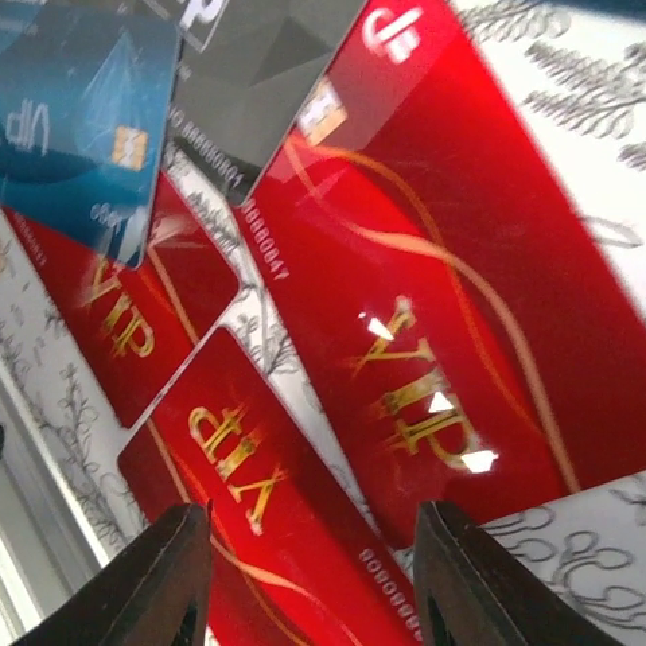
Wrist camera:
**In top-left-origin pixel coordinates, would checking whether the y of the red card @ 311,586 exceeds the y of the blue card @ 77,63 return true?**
yes

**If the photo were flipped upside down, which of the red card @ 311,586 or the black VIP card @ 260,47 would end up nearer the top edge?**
the red card

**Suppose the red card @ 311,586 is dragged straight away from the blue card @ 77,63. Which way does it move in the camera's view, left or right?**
right

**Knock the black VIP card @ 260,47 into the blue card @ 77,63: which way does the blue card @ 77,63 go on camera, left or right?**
left

